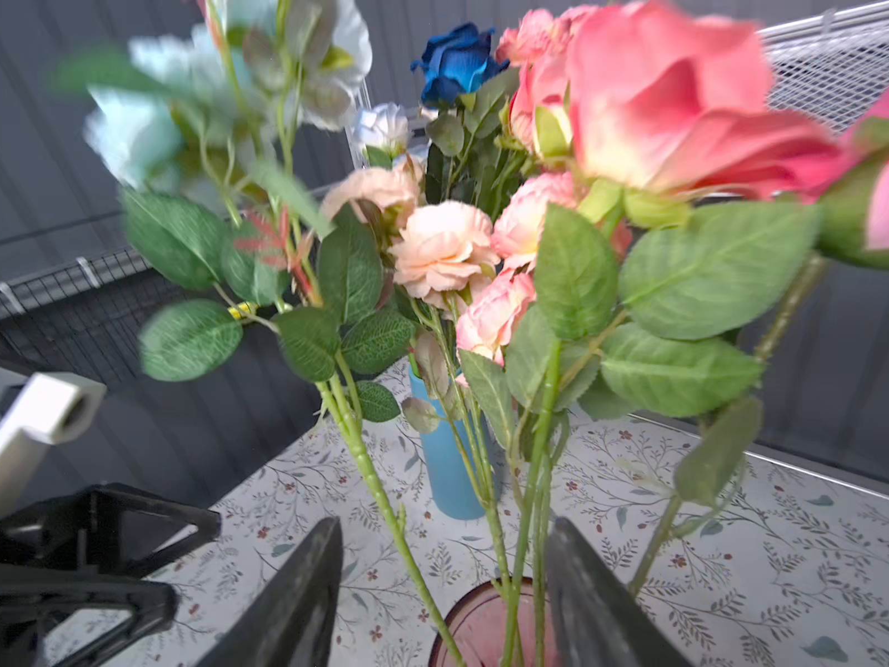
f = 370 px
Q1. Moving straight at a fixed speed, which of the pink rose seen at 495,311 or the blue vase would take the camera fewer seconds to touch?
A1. the pink rose

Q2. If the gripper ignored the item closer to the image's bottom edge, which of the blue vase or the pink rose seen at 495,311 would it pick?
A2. the pink rose

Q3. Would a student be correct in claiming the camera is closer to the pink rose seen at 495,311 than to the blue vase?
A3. yes

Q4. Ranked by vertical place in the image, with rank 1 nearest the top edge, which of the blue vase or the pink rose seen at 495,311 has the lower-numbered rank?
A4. the pink rose

